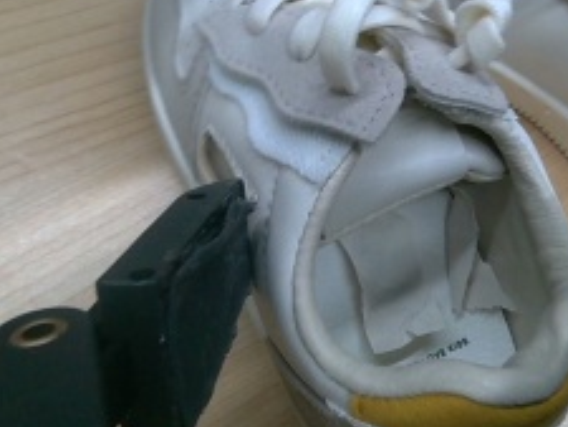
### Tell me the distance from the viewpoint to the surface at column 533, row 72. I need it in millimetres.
151 mm

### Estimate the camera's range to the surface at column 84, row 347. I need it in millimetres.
65 mm

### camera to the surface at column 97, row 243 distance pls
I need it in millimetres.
157 mm

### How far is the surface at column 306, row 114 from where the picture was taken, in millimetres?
91 mm

